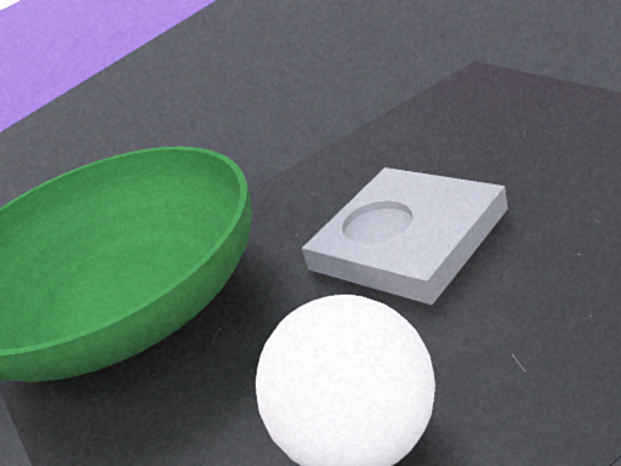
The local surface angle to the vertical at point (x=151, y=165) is 9 degrees.
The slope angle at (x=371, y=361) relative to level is 38 degrees.
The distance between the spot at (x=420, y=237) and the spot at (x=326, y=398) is 14 cm.
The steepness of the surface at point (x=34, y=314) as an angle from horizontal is 24 degrees.
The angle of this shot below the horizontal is 33 degrees.
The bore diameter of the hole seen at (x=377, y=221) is 4 cm.
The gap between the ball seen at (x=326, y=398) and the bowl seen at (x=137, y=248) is 6 cm.
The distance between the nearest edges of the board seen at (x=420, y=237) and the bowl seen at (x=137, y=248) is 3 cm.
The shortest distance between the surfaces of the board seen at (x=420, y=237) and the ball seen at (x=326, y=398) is 5 cm.
